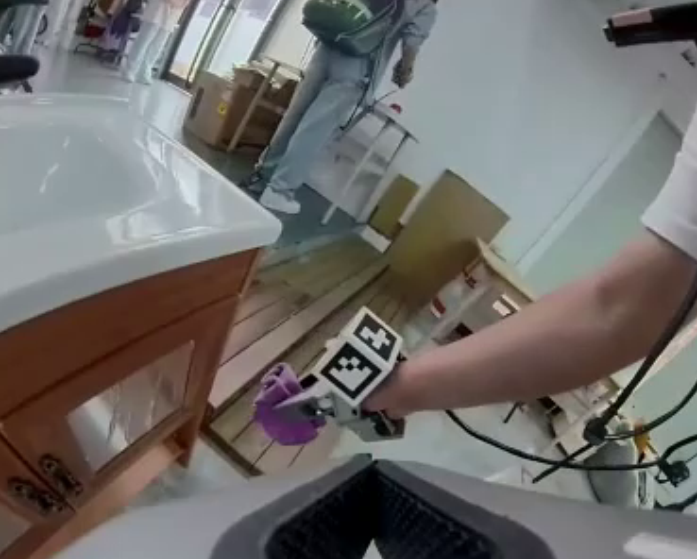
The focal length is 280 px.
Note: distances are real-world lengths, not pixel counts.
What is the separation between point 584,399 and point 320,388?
8.956 ft

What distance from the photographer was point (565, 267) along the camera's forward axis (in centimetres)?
200.0

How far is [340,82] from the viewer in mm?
1381

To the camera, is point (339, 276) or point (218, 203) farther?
point (339, 276)

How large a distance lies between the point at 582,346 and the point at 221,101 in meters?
2.57

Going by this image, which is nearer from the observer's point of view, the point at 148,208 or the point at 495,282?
the point at 148,208

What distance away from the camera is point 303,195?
218.1 cm

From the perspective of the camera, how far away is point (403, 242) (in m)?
2.43

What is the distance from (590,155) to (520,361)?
2450 millimetres

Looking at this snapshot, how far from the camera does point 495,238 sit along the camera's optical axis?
213.4cm

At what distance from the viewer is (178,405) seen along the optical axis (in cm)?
40.6

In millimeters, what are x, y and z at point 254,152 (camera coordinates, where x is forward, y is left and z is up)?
(2435, 837, 1139)

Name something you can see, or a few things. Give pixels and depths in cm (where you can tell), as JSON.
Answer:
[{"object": "hall", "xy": [352, 50]}, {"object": "cloth", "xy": [280, 423], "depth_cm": 36.6}]

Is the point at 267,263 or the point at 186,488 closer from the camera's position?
the point at 186,488

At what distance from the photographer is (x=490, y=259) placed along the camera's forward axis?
1.62 meters

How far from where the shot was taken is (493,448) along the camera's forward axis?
1.43 metres

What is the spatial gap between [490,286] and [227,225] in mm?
1639

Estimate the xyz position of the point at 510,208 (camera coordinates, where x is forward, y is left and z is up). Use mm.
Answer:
(2044, -1261, 590)
